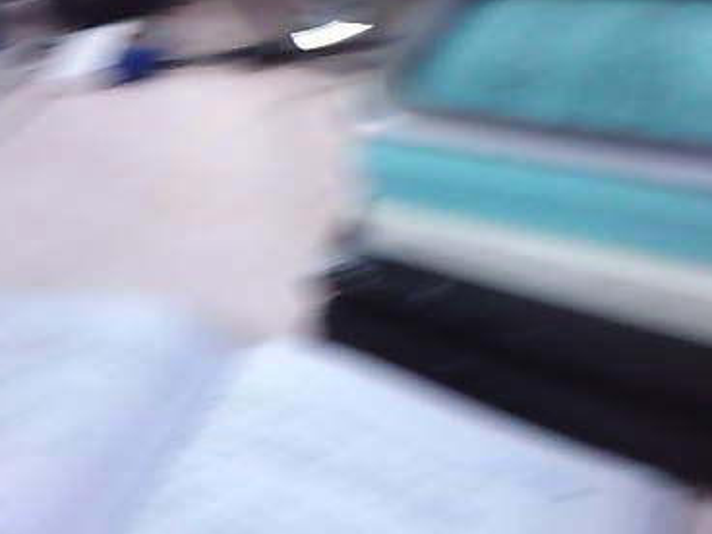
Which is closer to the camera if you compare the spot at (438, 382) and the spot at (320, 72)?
the spot at (438, 382)
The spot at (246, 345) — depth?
16.8 in
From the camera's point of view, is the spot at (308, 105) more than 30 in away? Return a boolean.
false
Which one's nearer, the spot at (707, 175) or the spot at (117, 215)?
the spot at (707, 175)
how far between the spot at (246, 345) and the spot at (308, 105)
8.1 in
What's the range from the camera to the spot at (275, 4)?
25.2 in
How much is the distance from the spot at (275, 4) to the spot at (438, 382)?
14.8 in
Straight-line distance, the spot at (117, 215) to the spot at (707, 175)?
13.7 in
